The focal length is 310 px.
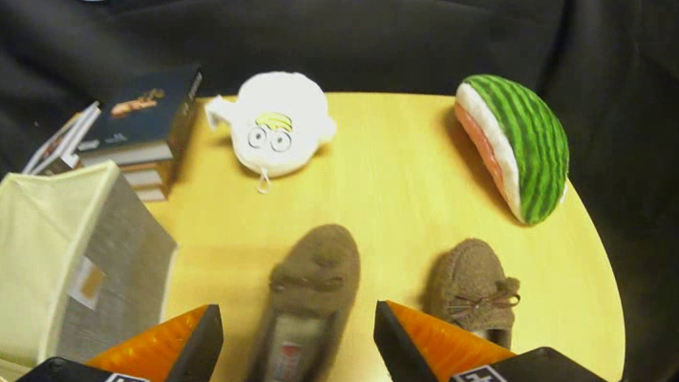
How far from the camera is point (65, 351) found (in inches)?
4.94

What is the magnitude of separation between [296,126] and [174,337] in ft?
1.235

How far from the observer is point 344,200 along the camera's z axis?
0.441 m

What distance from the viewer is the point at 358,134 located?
56.3cm

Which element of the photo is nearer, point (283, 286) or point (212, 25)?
point (283, 286)

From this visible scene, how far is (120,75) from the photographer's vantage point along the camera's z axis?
25.11 inches

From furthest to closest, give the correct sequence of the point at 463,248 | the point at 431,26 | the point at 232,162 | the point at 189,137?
the point at 431,26 → the point at 189,137 → the point at 232,162 → the point at 463,248

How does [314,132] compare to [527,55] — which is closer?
[314,132]

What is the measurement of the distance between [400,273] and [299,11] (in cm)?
64.9

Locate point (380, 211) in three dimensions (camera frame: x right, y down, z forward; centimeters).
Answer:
(5.7, 3.2, 42.5)

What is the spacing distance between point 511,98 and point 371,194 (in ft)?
0.878

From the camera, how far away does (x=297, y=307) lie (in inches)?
9.08

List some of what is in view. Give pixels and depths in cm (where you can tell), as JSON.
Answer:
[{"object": "cream fabric storage box", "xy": [53, 273]}, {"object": "watermelon-slice plush", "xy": [519, 148], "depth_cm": 36.3}, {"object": "wooden table", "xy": [386, 191], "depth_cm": 45.2}, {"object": "white round plush toy", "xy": [274, 124], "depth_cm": 42.3}]

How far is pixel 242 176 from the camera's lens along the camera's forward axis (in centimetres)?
47.8

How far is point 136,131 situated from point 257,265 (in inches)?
10.70

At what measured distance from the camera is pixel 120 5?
0.488 m

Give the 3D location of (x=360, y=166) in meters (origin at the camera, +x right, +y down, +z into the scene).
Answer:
(0.034, -0.044, 0.494)

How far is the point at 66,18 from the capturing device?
450 mm
